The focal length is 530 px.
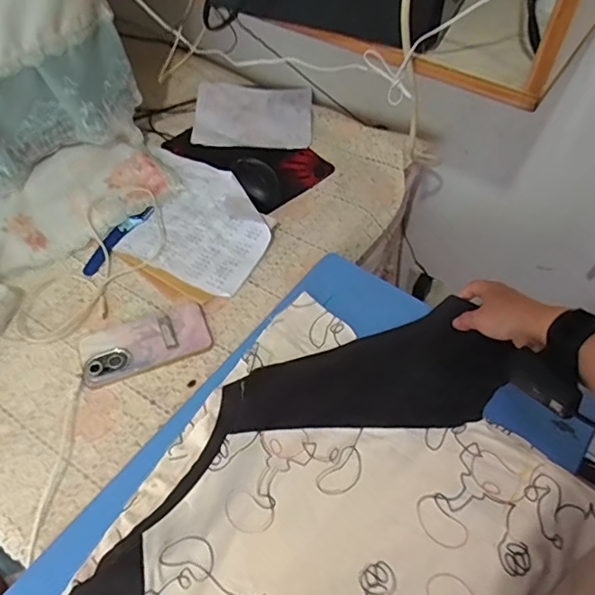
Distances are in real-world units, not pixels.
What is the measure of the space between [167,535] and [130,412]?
167mm

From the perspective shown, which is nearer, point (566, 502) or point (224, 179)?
point (566, 502)

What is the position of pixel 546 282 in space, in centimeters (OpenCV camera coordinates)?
(46.2, -2.8, 98.4)

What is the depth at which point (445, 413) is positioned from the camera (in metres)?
0.593

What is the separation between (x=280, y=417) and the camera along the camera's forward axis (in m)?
0.602

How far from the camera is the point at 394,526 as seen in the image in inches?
21.04

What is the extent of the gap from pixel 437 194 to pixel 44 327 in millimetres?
707

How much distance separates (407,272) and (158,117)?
1.995 ft

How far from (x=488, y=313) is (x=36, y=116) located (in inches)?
26.78

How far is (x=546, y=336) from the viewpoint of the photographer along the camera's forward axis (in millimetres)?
503

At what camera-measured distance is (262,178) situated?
0.836 metres

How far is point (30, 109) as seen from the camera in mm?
759

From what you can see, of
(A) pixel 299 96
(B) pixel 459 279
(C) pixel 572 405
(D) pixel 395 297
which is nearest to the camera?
(C) pixel 572 405

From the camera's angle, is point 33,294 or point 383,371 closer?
point 383,371

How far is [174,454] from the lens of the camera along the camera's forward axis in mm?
588

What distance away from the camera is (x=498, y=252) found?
1010mm

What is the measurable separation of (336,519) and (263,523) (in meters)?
0.074

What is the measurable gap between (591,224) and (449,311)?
0.379 m

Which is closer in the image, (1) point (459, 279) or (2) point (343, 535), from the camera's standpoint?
(2) point (343, 535)

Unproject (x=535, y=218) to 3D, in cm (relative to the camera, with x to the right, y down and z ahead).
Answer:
(40.9, -13.5, 91.0)

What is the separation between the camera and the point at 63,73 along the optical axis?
0.745 meters

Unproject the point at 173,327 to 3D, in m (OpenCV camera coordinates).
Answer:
(-0.165, 0.040, 0.707)

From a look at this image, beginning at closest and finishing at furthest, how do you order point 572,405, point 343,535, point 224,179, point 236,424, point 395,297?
point 572,405
point 343,535
point 236,424
point 395,297
point 224,179
